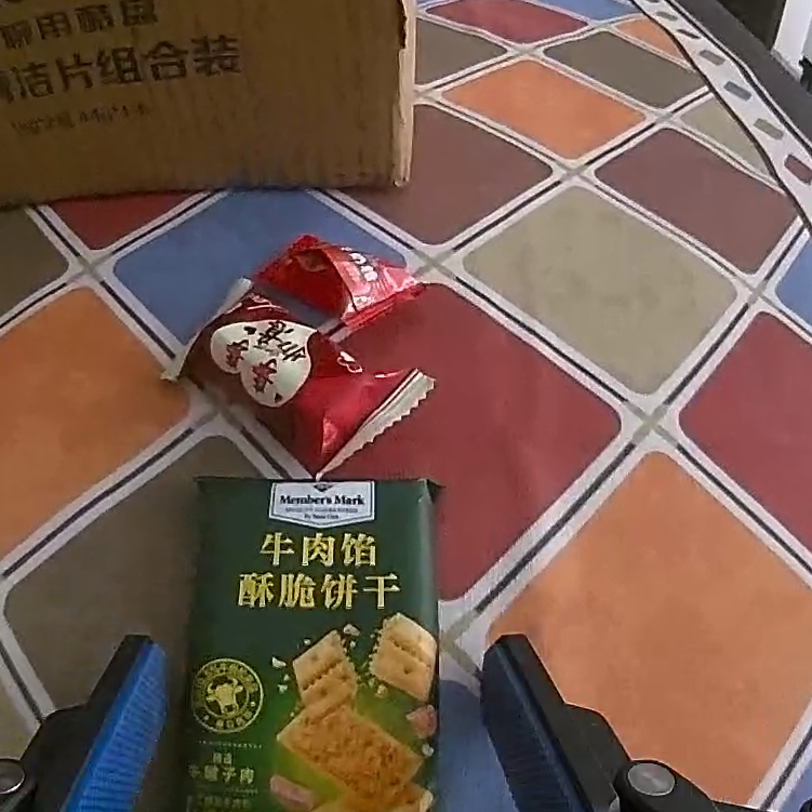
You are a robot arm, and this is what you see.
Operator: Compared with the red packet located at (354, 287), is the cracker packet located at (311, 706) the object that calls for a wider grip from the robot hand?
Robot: Yes
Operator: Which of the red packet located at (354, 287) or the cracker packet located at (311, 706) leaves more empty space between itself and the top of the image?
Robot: The cracker packet
